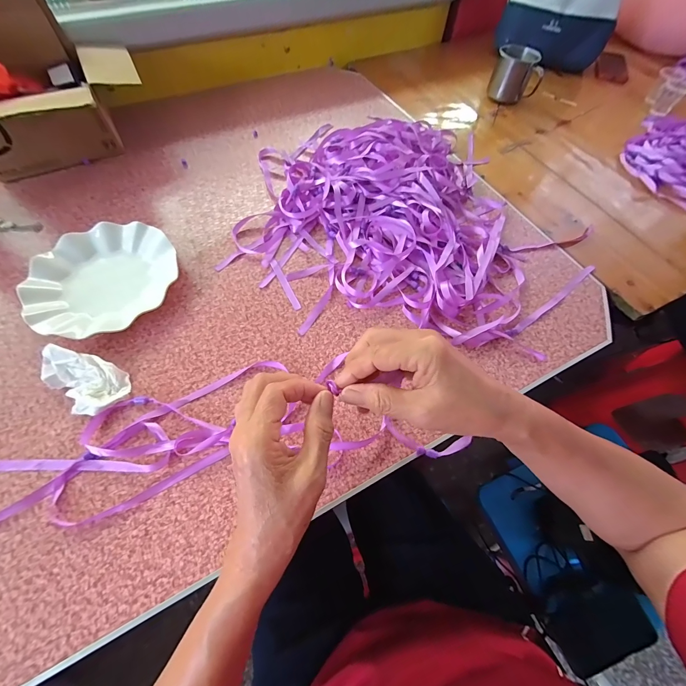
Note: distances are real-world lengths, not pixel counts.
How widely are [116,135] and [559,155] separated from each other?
806 mm

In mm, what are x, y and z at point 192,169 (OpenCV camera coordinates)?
(-263, -303, 560)

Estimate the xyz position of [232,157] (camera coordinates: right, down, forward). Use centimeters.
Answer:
(-20.0, -33.6, 57.8)

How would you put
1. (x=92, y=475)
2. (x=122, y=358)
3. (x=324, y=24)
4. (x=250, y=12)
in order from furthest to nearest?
(x=324, y=24), (x=250, y=12), (x=122, y=358), (x=92, y=475)

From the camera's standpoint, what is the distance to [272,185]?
549 millimetres

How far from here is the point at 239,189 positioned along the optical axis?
539 millimetres

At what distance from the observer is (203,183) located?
1.789 feet

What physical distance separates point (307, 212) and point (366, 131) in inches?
8.62

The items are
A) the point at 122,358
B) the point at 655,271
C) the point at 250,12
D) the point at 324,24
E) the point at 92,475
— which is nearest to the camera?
the point at 92,475

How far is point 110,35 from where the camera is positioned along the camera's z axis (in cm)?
55.0

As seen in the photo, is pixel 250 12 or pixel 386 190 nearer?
pixel 386 190

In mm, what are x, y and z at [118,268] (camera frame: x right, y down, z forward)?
(-307, -102, 438)

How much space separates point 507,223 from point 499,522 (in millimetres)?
549

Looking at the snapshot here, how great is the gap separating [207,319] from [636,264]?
636 millimetres

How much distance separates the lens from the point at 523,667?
0.293 m

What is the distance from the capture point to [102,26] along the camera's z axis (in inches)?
21.30

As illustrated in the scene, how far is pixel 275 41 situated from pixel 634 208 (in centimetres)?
77.5

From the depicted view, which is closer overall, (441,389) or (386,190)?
(441,389)

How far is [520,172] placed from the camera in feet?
1.931

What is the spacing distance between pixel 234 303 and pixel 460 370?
1.036 ft

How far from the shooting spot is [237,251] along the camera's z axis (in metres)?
0.474

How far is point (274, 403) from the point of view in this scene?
230 millimetres

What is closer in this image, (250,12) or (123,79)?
(123,79)
